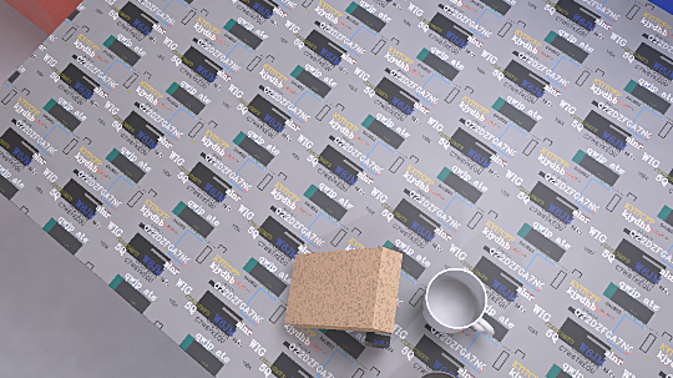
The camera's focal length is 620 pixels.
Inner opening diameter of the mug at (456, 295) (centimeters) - 8.2 centimeters
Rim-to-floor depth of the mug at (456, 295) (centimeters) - 8.1 centimeters
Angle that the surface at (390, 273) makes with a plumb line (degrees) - 46°
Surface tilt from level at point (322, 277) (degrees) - 46°
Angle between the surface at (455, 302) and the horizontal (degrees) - 0°
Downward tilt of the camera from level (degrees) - 72°
